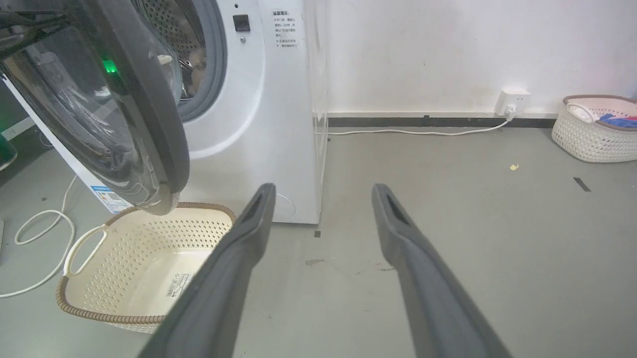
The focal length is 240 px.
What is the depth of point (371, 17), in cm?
76.3
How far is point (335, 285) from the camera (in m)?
0.538
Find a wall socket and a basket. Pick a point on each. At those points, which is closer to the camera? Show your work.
Wall socket: at (516, 97), depth ≈ 85.9 cm
Basket: at (125, 287), depth ≈ 52.5 cm
Comparison: 52.5 < 85.9
Answer: basket
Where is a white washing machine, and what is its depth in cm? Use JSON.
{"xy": [204, 98], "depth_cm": 44.0}
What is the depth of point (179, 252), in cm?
60.7
